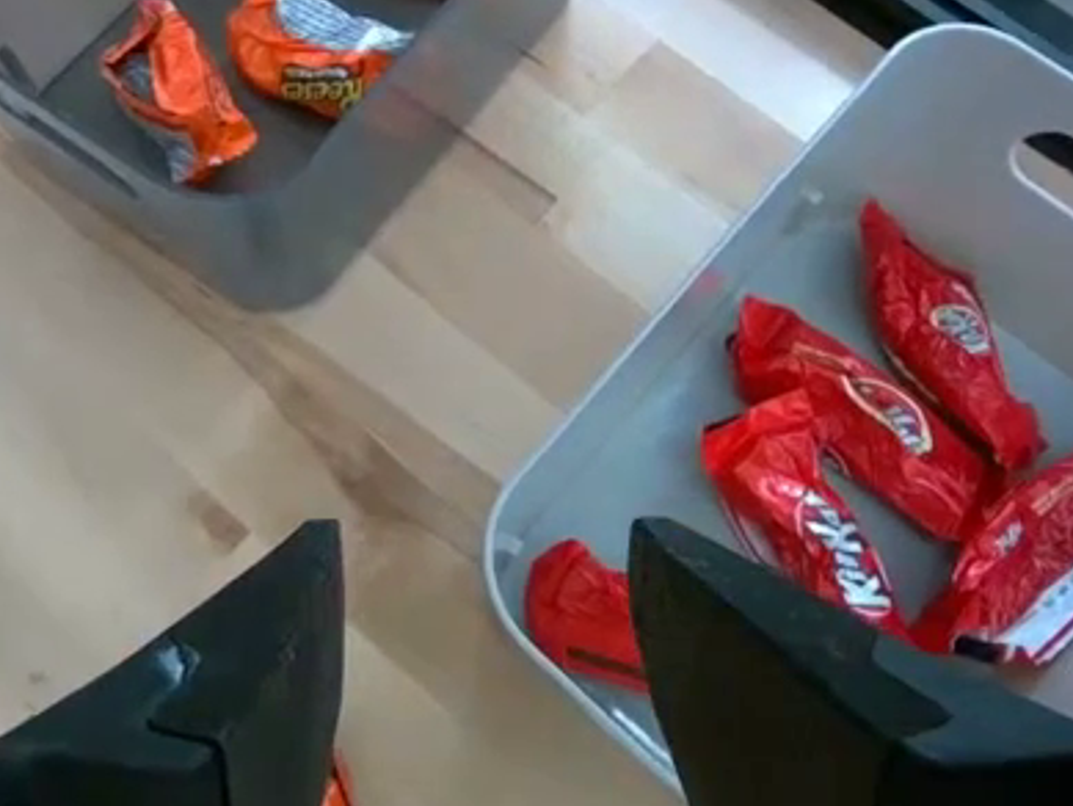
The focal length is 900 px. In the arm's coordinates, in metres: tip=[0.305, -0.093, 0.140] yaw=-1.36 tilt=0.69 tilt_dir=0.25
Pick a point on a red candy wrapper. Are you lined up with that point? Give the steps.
Red candy wrapper: pixel (930, 313)
Spot straight below the gripper: (480, 652)
Gap right in the image ≈ 0.133 m
Gap up in the image ≈ 0.094 m
Image right, in the arm's axes = (cos(yaw), sin(yaw)) = (cos(-1.36), sin(-1.36)) = (0.209, -0.978)
Image up, in the arm's axes = (-sin(yaw), cos(yaw)) = (0.978, 0.209)
Move = gap right × image right + gap up × image up = 0.133 × (0.209, -0.978) + 0.094 × (0.978, 0.209) = (0.120, -0.110) m
New position = tip + move = (0.305, -0.093) + (0.120, -0.110) = (0.425, -0.203) m
Distance to move = √(0.120² + (-0.110)²) = 0.163 m
Lined up (within 0.02 m)? 0.163 ≥ 0.02, so no
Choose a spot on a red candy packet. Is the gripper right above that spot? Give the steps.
Red candy packet: pixel (580, 616)
Spot straight below the gripper: (480, 652)
Gap right in the image ≈ 0.026 m
Gap up in the image ≈ 0.008 m
Image right, in the arm's axes = (cos(yaw), sin(yaw)) = (cos(-1.36), sin(-1.36)) = (0.209, -0.978)
Image up, in the arm's axes = (-sin(yaw), cos(yaw)) = (0.978, 0.209)
Move = gap right × image right + gap up × image up = 0.026 × (0.209, -0.978) + 0.008 × (0.978, 0.209) = (0.013, -0.024) m
New position = tip + move = (0.305, -0.093) + (0.013, -0.024) = (0.318, -0.117) m
Distance to move = √(0.013² + (-0.024)²) = 0.027 m
Lined up (within 0.02 m)? 0.027 ≥ 0.02, so no
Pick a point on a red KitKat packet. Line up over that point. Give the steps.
Red KitKat packet: pixel (906, 456)
Spot straight below the gripper: (480, 652)
Gap right in the image ≈ 0.118 m
Gap up in the image ≈ 0.051 m
Image right, in the arm's axes = (cos(yaw), sin(yaw)) = (cos(-1.36), sin(-1.36)) = (0.209, -0.978)
Image up, in the arm's axes = (-sin(yaw), cos(yaw)) = (0.978, 0.209)
Move = gap right × image right + gap up × image up = 0.118 × (0.209, -0.978) + 0.051 × (0.978, 0.209) = (0.075, -0.105) m
New position = tip + move = (0.305, -0.093) + (0.075, -0.105) = (0.380, -0.198) m
Distance to move = √(0.075² + (-0.105)²) = 0.129 m
Already lined up (within 0.02 m)? 0.129 ≥ 0.02, so no
